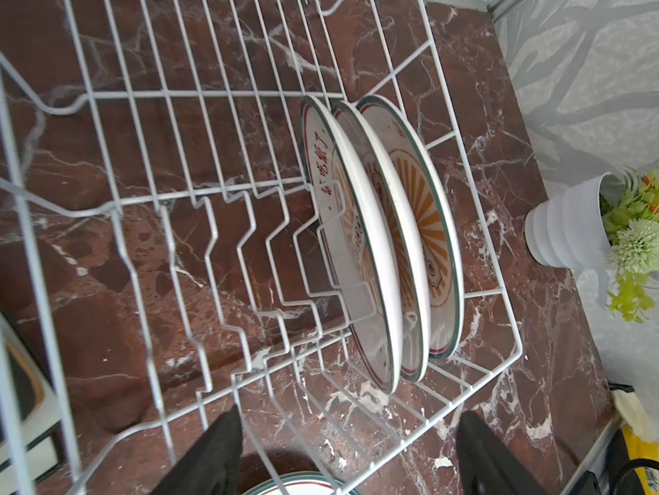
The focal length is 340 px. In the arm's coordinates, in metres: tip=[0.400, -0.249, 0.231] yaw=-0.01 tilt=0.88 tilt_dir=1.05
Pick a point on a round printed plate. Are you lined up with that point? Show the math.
Round printed plate: pixel (425, 195)
Spot straight below the gripper: (208, 372)
Gap right in the image ≈ 0.073 m
Gap up in the image ≈ 0.096 m
Image right, in the arm's axes = (cos(yaw), sin(yaw)) = (cos(-0.01), sin(-0.01)) = (1.000, -0.010)
Image up, in the arm's axes = (-sin(yaw), cos(yaw)) = (0.010, 1.000)
Move = gap right × image right + gap up × image up = 0.073 × (1.000, -0.010) + 0.096 × (0.010, 1.000) = (0.074, 0.095) m
Goal = tip + move = (0.400, -0.249) + (0.074, 0.095) = (0.474, -0.154) m
Distance to move = √(0.074² + 0.095²) = 0.120 m
Lined up (within 0.02 m)? 0.120 ≥ 0.02, so no
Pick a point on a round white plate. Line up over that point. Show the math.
Round white plate: pixel (382, 173)
Spot straight below the gripper: (208, 372)
Gap right in the image ≈ 0.041 m
Gap up in the image ≈ 0.099 m
Image right, in the arm's axes = (cos(yaw), sin(yaw)) = (cos(-0.01), sin(-0.01)) = (1.000, -0.010)
Image up, in the arm's axes = (-sin(yaw), cos(yaw)) = (0.010, 1.000)
Move = gap right × image right + gap up × image up = 0.041 × (1.000, -0.010) + 0.099 × (0.010, 1.000) = (0.042, 0.099) m
Goal = tip + move = (0.400, -0.249) + (0.042, 0.099) = (0.442, -0.150) m
Distance to move = √(0.042² + 0.099²) = 0.108 m
Lined up before the move (within 0.02 m)? 0.108 ≥ 0.02, so no
